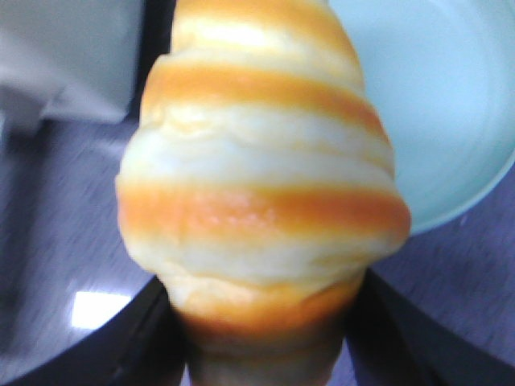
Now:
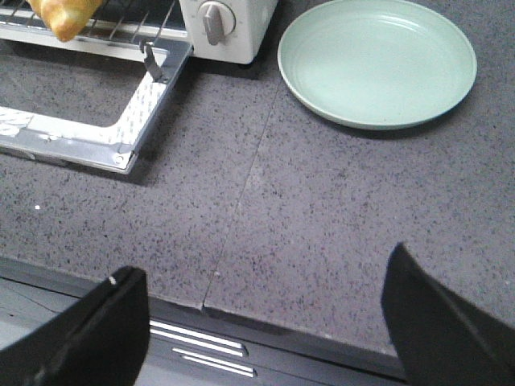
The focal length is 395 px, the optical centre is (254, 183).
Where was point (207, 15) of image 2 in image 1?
out of view
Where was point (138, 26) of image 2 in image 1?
out of view
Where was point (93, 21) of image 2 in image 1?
out of view
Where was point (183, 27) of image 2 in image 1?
out of view
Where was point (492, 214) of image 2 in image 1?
out of view
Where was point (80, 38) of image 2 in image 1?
out of view
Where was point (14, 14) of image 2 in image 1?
out of view
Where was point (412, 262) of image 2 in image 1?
on the gripper
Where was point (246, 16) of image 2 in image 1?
[86, 77]
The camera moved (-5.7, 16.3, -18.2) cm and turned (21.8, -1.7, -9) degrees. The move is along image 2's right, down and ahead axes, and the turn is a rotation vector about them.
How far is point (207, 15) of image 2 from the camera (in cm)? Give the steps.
Match in image 1: out of view, so can't triangulate
Depth by eye ≈ 35.0 cm
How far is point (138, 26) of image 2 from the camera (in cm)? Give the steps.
Match in image 1: out of view, so can't triangulate
Depth by eye ≈ 42.7 cm
